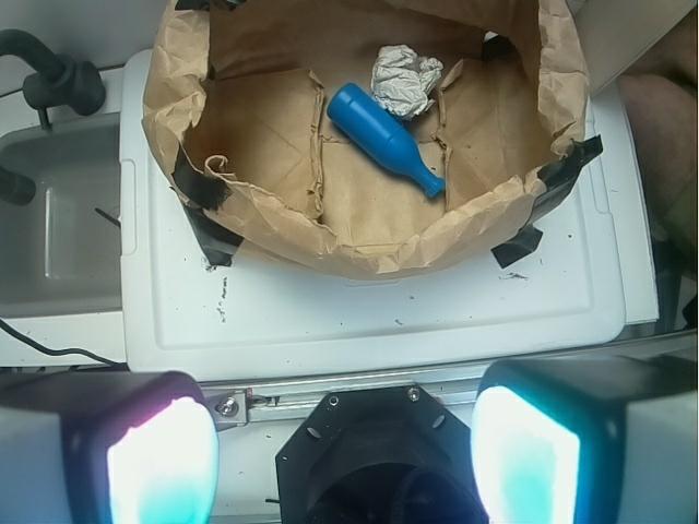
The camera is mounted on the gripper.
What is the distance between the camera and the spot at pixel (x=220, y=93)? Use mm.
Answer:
292 mm
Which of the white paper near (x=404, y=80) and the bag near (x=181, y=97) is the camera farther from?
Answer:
The white paper
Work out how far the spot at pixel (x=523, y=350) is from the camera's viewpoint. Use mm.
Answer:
274 mm
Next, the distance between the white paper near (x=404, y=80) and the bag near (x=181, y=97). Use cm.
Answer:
16.4 cm
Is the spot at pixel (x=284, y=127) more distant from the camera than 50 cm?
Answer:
No
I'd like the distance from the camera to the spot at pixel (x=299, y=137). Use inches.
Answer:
11.3 in
